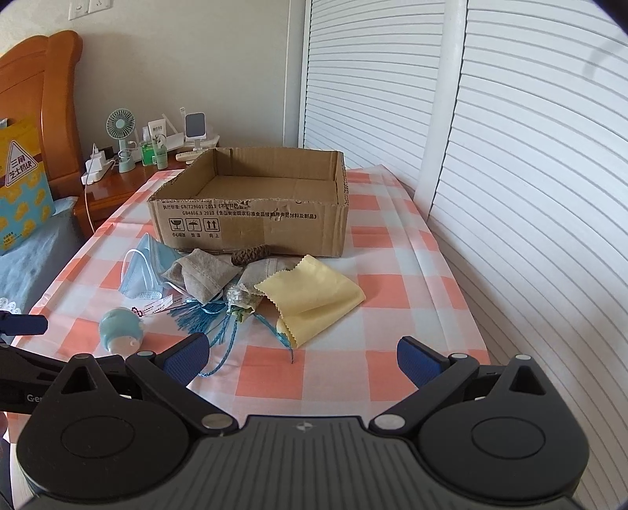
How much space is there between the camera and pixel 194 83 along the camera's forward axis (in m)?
0.88

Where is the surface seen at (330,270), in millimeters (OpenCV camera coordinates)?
(28, 2, 313)

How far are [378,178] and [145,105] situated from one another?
2.940 ft

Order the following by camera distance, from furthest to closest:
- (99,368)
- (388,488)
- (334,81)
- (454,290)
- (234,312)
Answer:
(334,81) → (454,290) → (234,312) → (99,368) → (388,488)

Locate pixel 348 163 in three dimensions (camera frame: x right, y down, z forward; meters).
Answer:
(0.135, -0.316, 0.831)

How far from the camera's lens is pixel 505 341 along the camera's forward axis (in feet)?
1.25

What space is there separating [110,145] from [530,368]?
1257 mm

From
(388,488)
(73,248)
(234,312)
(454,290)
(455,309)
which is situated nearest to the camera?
(388,488)

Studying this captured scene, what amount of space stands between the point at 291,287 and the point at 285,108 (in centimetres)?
101.7

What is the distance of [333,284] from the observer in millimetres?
301

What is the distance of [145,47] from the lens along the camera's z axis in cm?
70.5

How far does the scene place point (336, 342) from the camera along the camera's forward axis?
0.883ft

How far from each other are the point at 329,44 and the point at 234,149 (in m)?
0.58

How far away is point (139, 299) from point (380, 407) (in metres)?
0.28

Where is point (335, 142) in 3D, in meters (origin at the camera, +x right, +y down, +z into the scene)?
(0.101, -0.404, 0.876)

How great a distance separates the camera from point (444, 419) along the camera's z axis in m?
0.05

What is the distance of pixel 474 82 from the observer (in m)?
0.32

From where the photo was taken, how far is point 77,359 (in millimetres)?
71

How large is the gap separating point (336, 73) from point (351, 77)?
0.311ft

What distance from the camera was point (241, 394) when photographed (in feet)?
0.73

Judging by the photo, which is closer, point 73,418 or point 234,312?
point 73,418

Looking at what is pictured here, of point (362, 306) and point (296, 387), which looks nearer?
point (296, 387)

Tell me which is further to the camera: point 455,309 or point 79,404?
point 455,309
